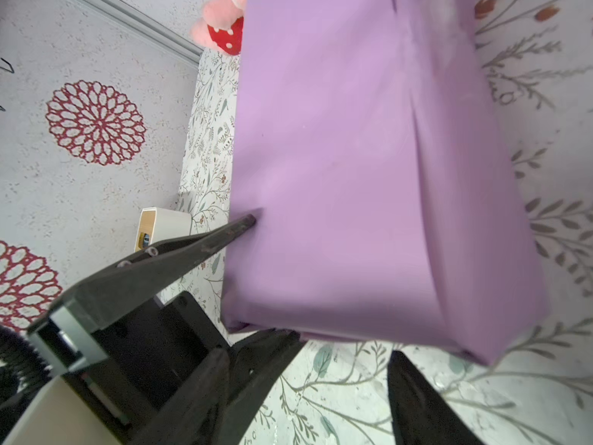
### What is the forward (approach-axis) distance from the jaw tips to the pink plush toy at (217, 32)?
0.341 metres

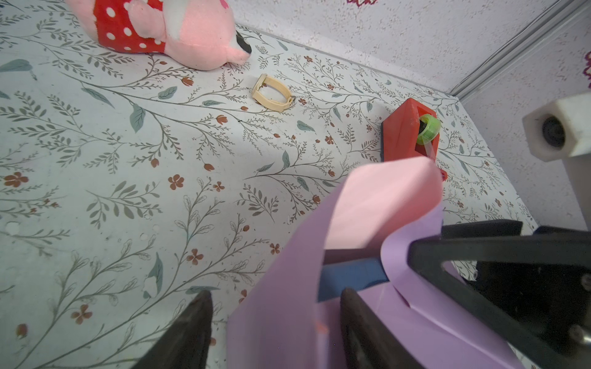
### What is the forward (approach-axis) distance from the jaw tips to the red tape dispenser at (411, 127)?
0.263 metres

